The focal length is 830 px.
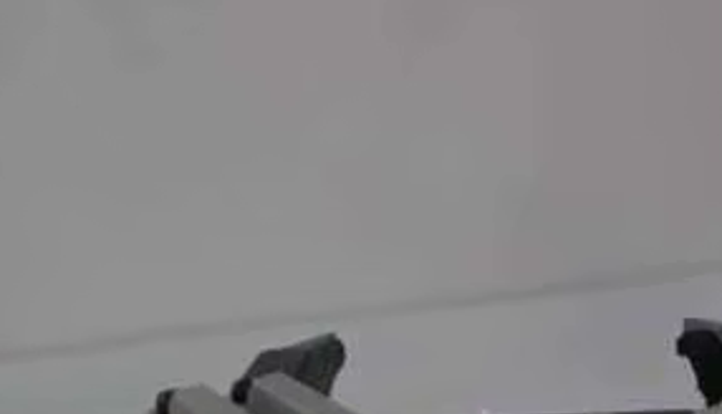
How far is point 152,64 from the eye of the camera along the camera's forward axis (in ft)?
2.055

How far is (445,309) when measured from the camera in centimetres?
63.8

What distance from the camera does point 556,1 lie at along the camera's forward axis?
0.572 metres

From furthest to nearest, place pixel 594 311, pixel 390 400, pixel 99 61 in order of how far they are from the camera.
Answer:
pixel 99 61 → pixel 594 311 → pixel 390 400

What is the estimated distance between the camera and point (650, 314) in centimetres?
55.3

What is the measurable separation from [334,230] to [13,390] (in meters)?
0.254

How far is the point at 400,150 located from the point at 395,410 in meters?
0.205

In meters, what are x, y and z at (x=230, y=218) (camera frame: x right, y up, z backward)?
(-0.096, -0.008, -0.651)

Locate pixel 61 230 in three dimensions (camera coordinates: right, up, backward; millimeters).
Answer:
(-225, -17, -670)

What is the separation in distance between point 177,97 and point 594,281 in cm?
34.1

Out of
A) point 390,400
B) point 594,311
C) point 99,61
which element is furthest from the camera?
point 99,61

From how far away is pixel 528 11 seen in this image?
577 millimetres

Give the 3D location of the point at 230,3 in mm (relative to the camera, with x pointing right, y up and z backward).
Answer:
(-92, 146, -606)

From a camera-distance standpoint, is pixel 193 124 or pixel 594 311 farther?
pixel 193 124

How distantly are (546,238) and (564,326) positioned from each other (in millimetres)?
82

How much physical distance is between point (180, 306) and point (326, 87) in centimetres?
21.0

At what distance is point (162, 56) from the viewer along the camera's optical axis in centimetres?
62.4

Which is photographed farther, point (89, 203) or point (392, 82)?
point (89, 203)

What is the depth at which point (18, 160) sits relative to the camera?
65.9cm

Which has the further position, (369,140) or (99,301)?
(99,301)

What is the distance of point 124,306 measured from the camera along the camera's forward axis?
0.682 metres

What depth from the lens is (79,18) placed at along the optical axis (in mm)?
625

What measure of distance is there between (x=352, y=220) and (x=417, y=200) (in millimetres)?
52
